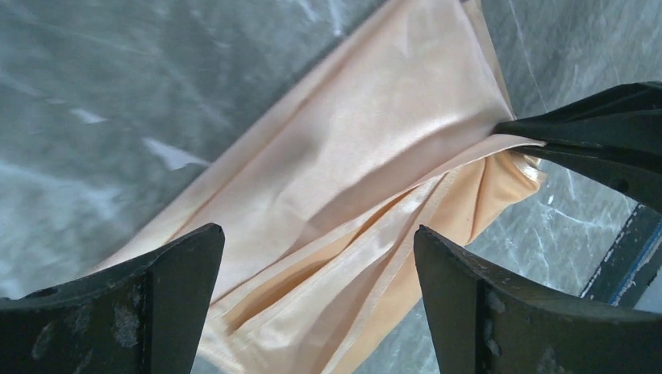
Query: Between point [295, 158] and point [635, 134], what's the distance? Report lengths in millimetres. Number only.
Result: 169
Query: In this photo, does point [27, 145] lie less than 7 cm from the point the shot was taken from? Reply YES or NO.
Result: NO
